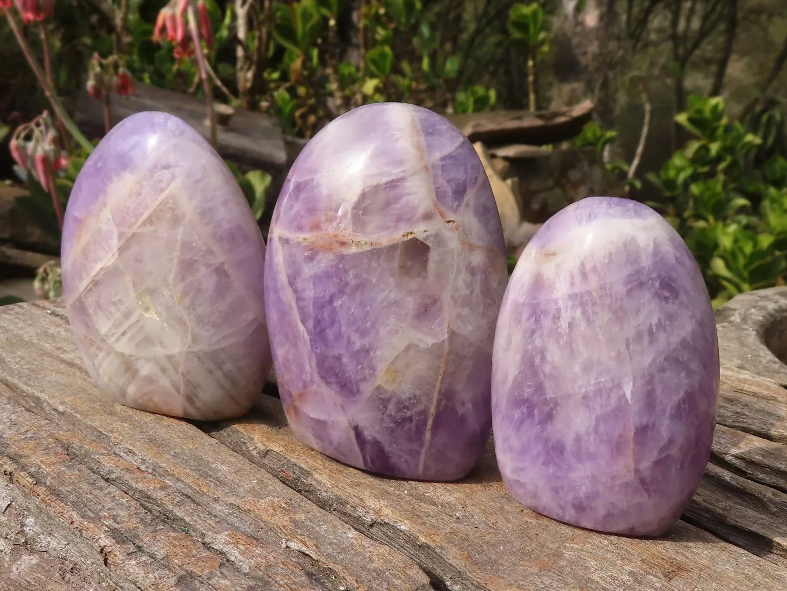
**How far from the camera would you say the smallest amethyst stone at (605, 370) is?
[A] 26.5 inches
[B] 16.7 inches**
[B]

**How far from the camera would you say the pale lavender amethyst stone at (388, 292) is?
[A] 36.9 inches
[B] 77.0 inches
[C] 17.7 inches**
[C]

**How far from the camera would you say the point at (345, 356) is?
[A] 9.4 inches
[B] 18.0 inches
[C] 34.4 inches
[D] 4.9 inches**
[B]

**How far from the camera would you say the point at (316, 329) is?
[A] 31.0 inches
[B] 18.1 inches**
[B]

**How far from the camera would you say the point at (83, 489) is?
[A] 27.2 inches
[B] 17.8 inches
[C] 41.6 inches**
[B]

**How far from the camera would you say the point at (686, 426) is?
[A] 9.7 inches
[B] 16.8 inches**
[B]

